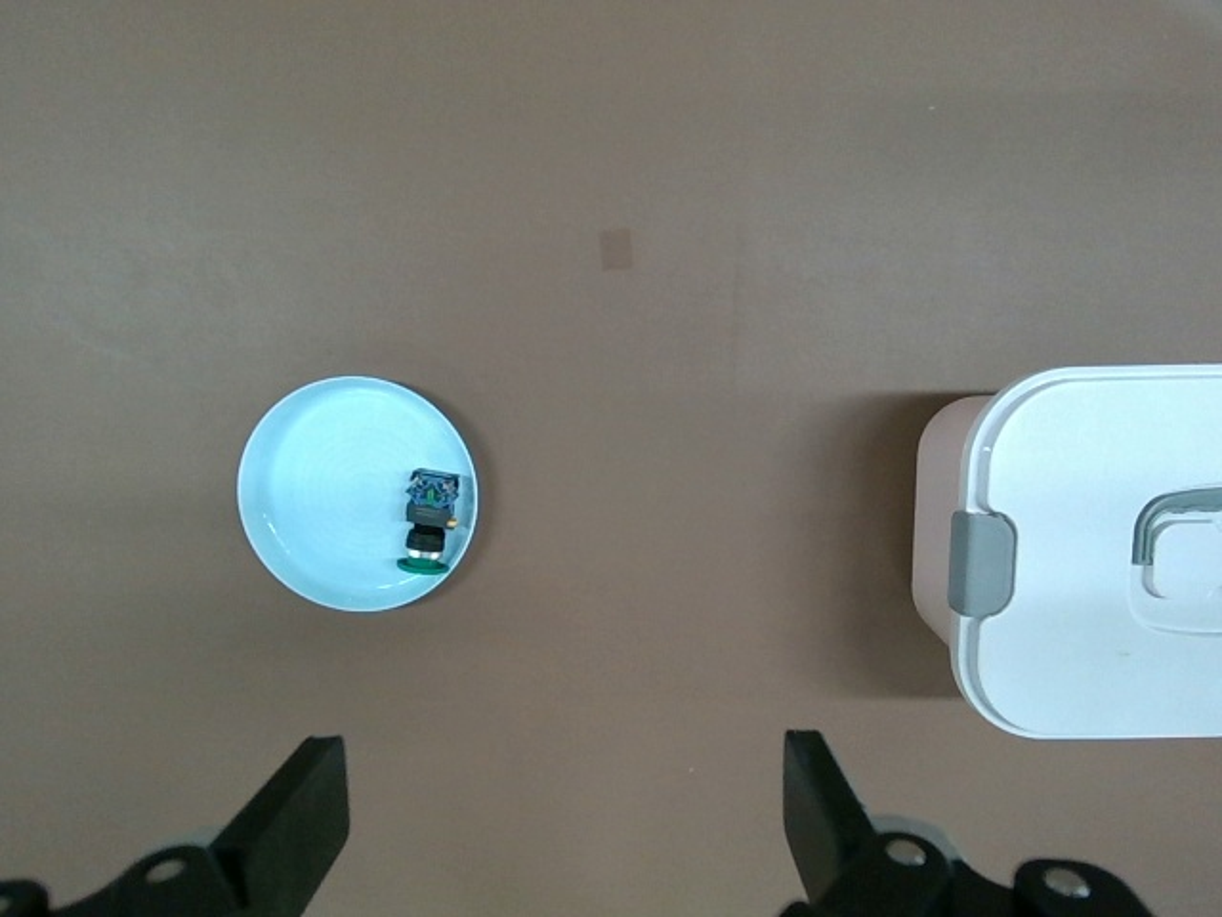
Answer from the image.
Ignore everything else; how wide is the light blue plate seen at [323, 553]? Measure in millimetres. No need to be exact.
about 185mm
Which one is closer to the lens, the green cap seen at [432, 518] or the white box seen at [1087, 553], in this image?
the white box
